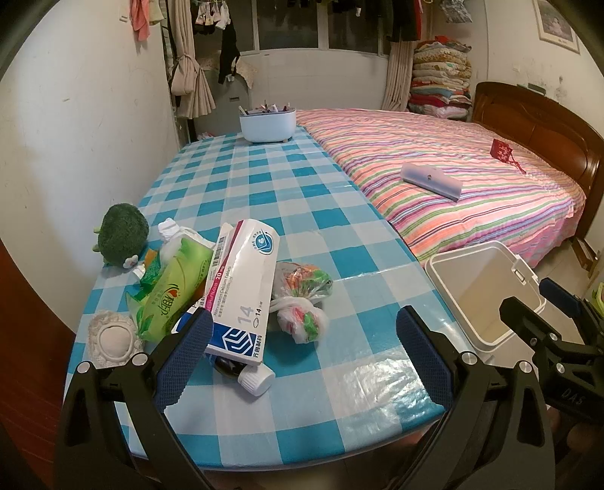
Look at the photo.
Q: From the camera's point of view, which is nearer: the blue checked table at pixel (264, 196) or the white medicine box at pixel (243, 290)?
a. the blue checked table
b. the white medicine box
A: b. the white medicine box
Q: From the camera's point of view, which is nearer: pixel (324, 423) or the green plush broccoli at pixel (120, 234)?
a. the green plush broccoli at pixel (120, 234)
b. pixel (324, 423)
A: b. pixel (324, 423)
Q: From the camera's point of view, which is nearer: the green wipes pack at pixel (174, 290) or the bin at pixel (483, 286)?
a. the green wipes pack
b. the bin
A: a. the green wipes pack
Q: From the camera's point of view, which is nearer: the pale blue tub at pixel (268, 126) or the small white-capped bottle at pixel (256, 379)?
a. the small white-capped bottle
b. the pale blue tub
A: a. the small white-capped bottle
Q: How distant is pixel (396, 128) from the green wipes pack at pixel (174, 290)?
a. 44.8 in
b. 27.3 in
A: a. 44.8 in
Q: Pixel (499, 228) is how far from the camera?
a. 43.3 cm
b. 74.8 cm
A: a. 43.3 cm
